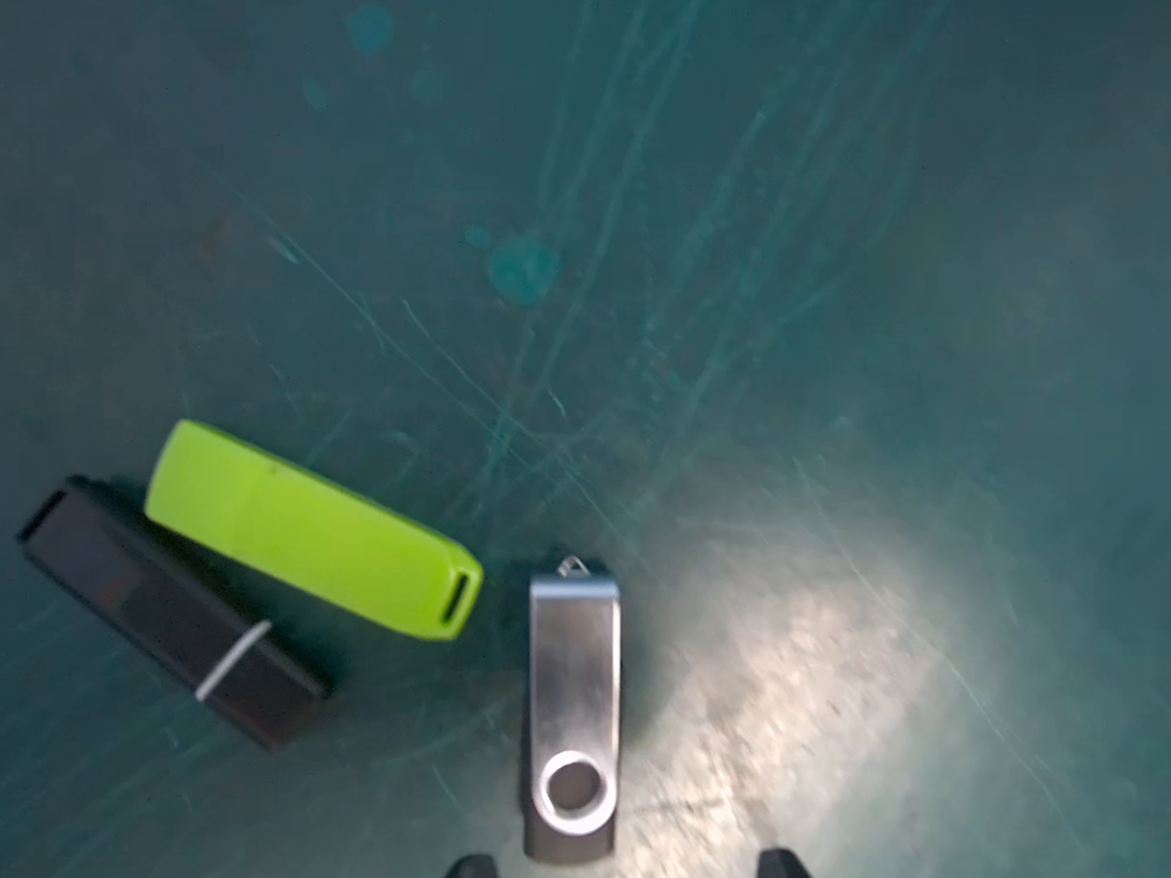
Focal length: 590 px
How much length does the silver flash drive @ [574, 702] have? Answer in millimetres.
Best guess, 58mm.
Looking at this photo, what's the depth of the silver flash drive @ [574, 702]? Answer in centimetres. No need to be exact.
The camera is 12cm from the silver flash drive @ [574, 702].
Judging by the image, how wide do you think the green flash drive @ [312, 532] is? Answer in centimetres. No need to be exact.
2cm
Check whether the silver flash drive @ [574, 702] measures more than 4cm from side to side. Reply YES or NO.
NO
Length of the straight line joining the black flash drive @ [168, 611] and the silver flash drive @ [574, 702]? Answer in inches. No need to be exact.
3in or so.
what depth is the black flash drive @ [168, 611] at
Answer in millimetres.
Close to 106mm.
